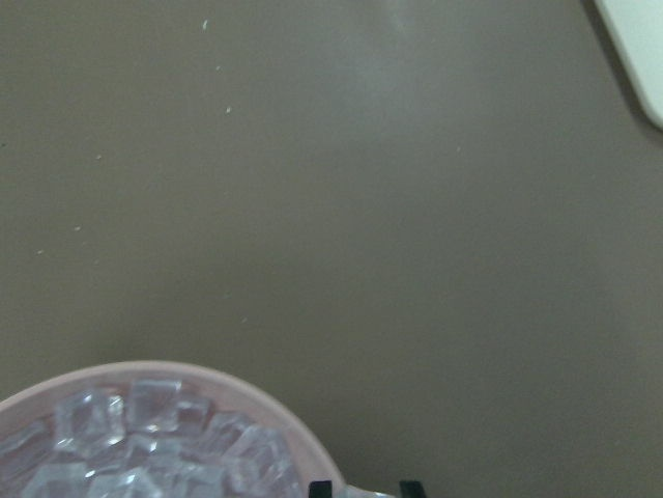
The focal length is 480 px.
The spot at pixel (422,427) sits 12 inches from the camera.
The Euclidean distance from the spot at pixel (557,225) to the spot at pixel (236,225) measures 10 inches.
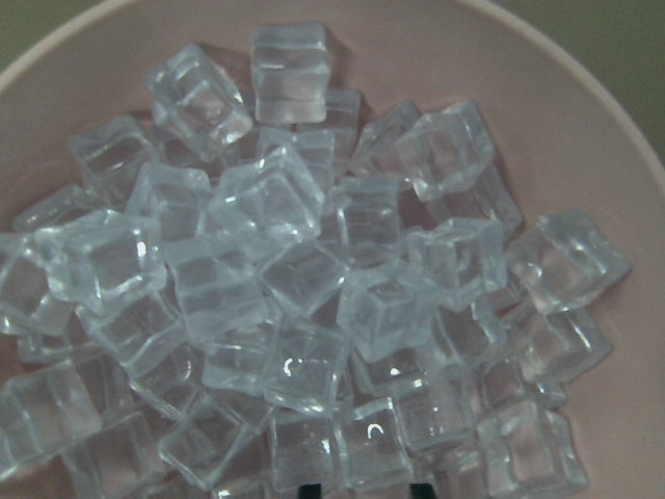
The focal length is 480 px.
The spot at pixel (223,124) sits 6 inches from the camera.
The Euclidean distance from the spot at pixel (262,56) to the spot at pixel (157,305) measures 3 inches.
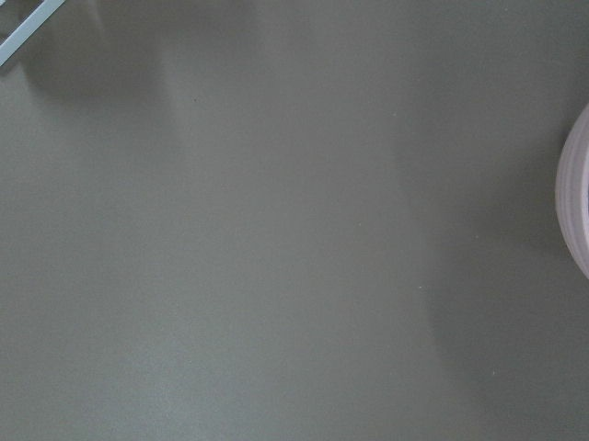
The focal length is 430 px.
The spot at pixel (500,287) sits 13 inches from the camera.
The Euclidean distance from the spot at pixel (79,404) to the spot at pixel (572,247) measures 16 inches.
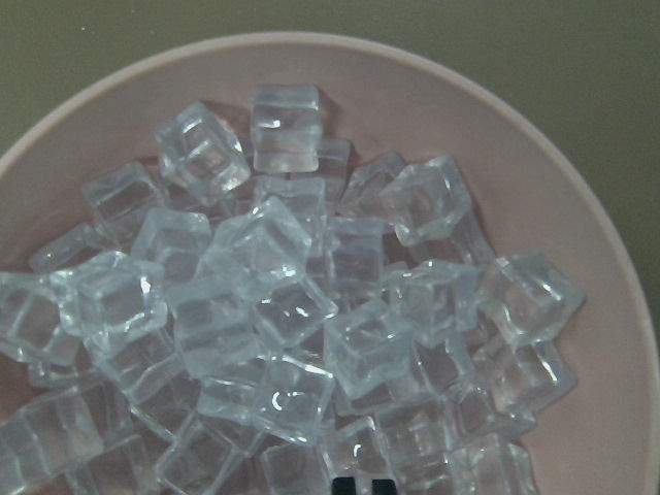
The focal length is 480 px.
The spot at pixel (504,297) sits 7 inches from the camera.
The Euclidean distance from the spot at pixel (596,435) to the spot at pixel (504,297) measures 2 inches.
